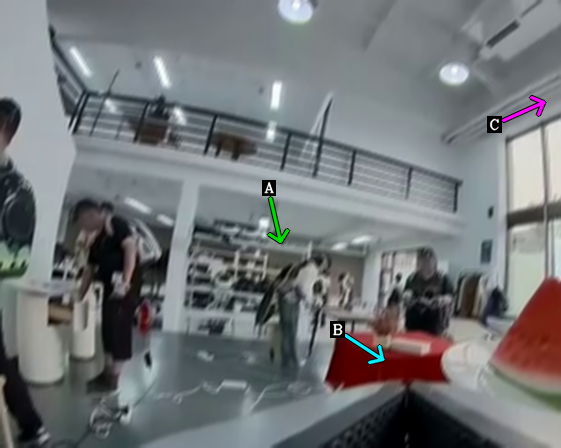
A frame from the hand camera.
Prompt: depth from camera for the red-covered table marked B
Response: around 1.28 m

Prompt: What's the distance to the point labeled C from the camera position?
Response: around 3.38 m

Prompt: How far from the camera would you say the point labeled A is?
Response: around 5.07 m

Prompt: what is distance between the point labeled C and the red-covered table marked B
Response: around 5.51 m

